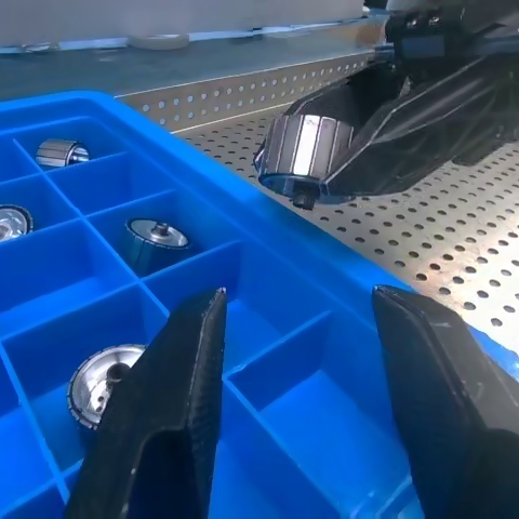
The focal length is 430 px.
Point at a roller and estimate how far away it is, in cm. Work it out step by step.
Position in the image: (103, 384)
Endpoints: (74, 417), (118, 346)
Apparent size = sqrt((118 - 74)^2 + (417 - 346)^2) = 84 px
Physical size: about 2.9 cm
Distance = focal length * physical size / apparent size = 430 * 2.9 / 84 = 14.8 cm
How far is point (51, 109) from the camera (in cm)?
27.0
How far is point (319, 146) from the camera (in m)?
0.133
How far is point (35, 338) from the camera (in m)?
0.151
